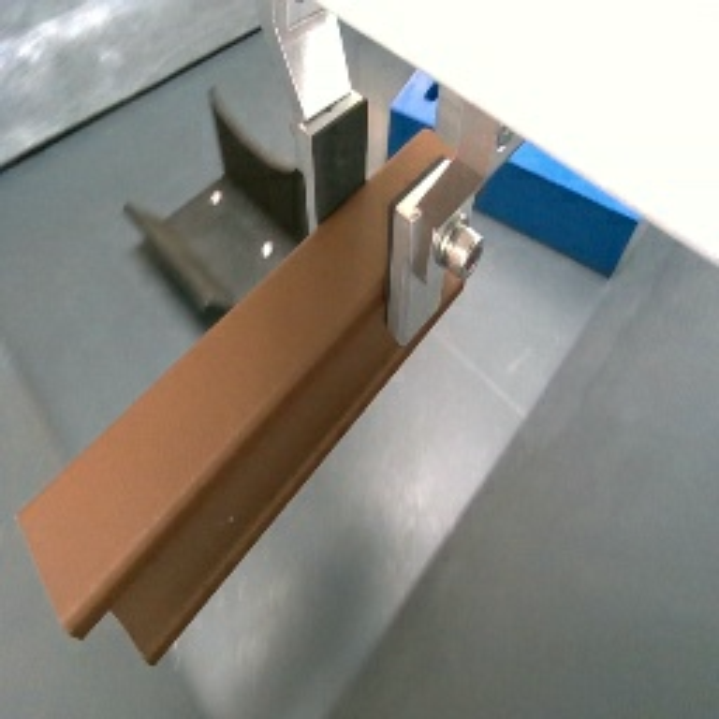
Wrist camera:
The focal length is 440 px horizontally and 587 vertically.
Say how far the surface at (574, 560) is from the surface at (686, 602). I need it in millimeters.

47 mm.

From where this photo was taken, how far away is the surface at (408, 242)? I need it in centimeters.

11 cm.

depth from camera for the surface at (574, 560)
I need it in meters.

0.21 m.

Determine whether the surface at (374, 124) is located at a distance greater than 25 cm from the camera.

Yes.

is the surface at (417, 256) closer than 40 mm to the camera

No.

